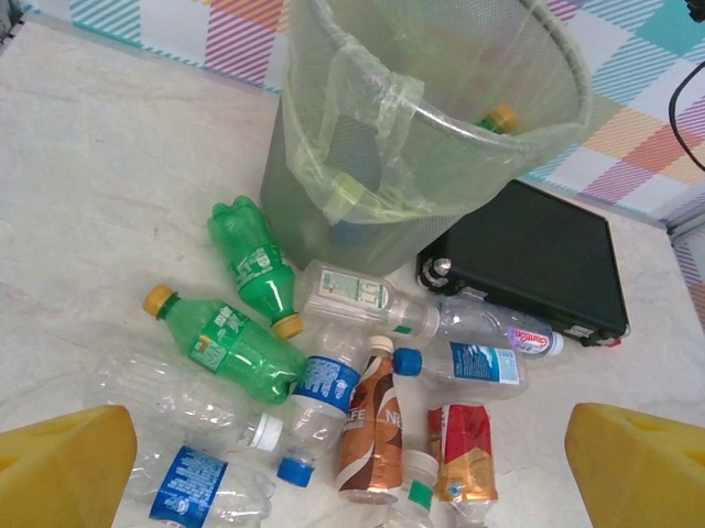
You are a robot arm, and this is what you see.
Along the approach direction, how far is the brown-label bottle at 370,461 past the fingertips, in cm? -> 20.0 cm
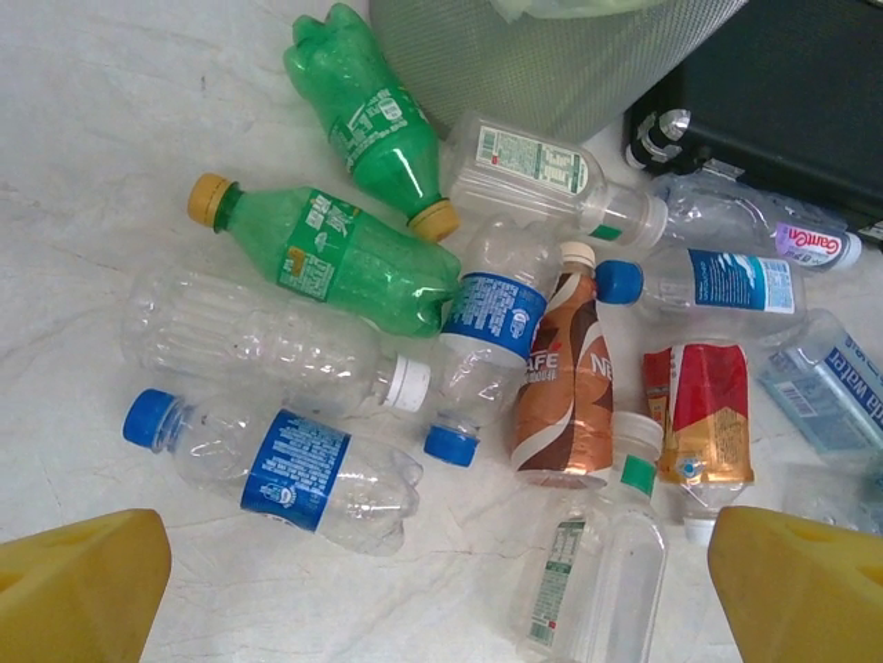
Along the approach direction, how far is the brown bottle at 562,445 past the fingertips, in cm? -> 18.0 cm
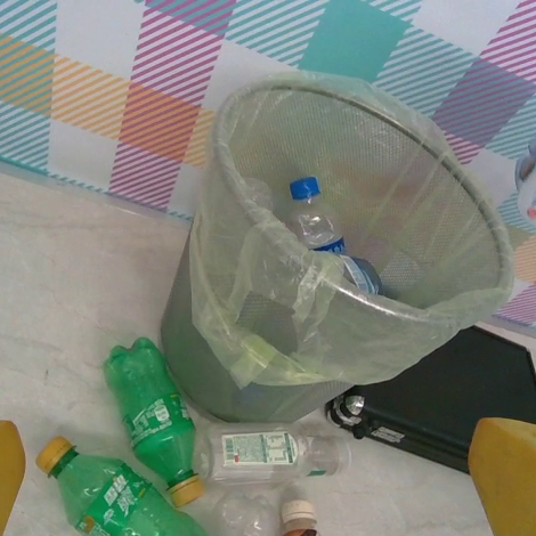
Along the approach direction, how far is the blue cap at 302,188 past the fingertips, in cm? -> 40.8 cm
